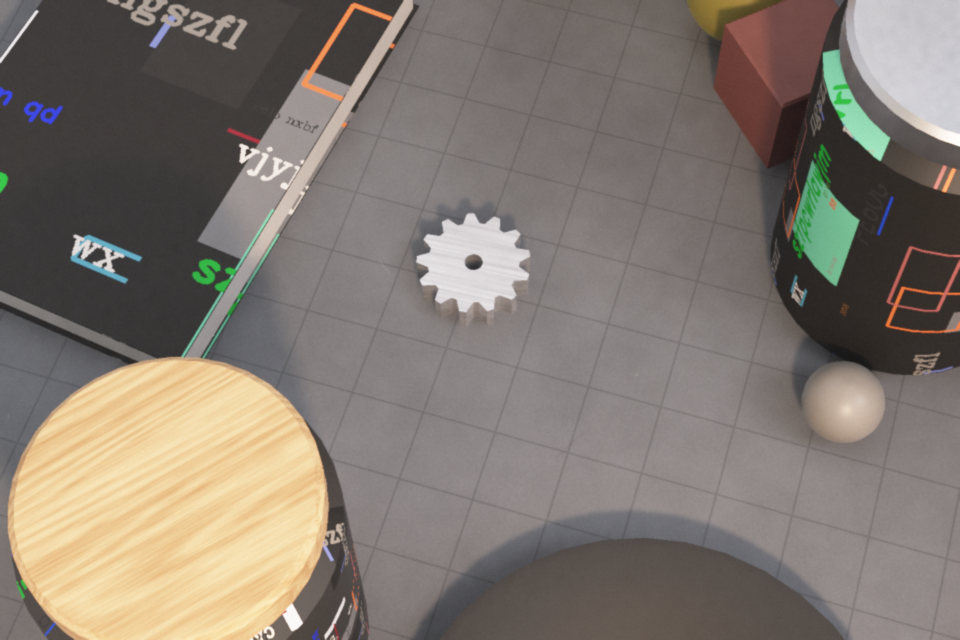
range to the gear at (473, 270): 0.60 meters
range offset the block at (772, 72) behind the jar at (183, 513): 0.16 meters
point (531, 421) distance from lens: 0.59 meters
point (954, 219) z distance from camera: 0.50 meters
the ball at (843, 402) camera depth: 0.56 meters
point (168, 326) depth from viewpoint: 0.58 meters
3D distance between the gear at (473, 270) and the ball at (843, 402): 0.14 meters
